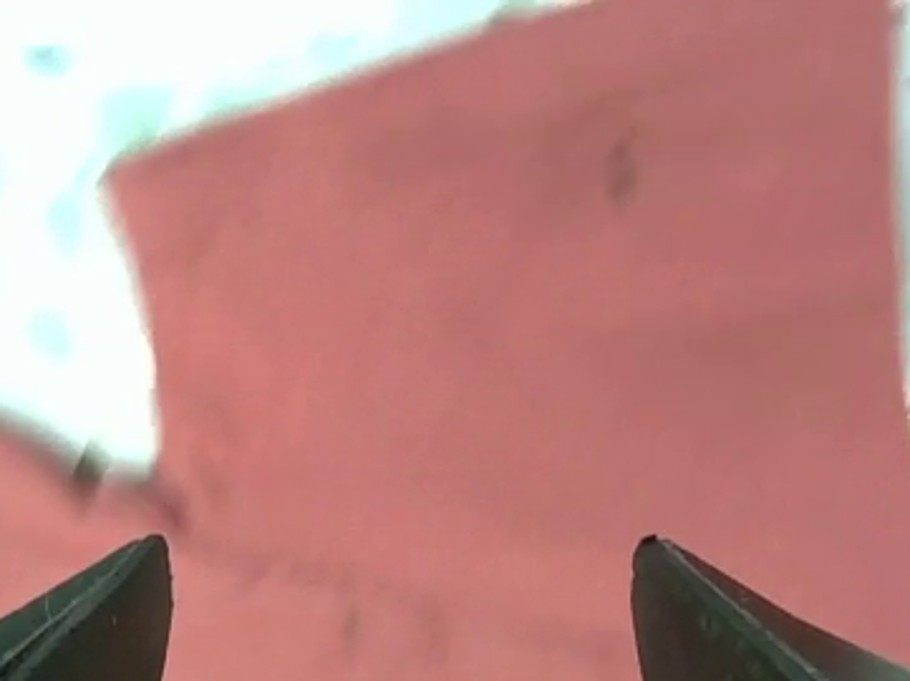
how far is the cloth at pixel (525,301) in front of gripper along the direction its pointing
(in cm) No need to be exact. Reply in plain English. 10cm from the fingertips.
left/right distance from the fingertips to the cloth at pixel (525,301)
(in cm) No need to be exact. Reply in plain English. Something like 3cm to the right.
